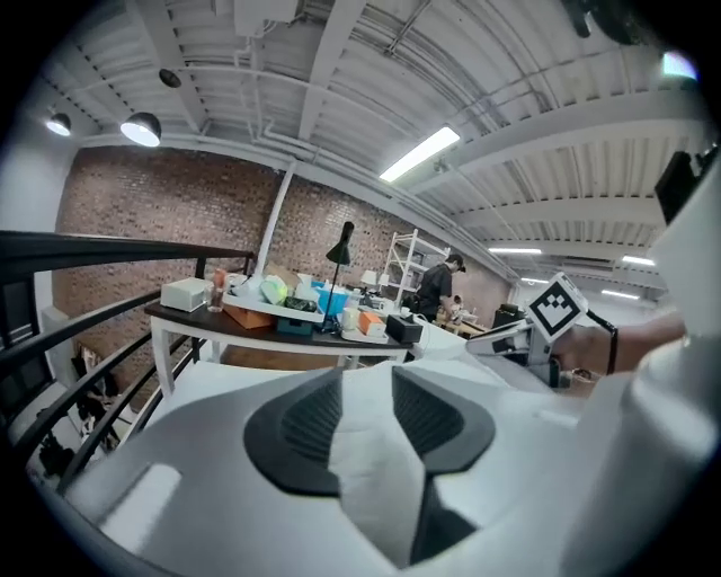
The surface at <517, 307> has a depth from the camera of 8.3 ft.
From the surface at <345, 201> to the surface at <487, 236> it is 12.9 ft.
Along the viewing axis, the surface at <345, 201> lies beyond the surface at <364, 135> by 2.7 ft.
The surface at <240, 331> has a depth from the camera of 1.7 ft.
The distance from the camera to the surface at <487, 236> comes out to 13.3 ft.
The range offset of the surface at <219, 245> beyond the surface at <239, 300> is 5.2 ft.
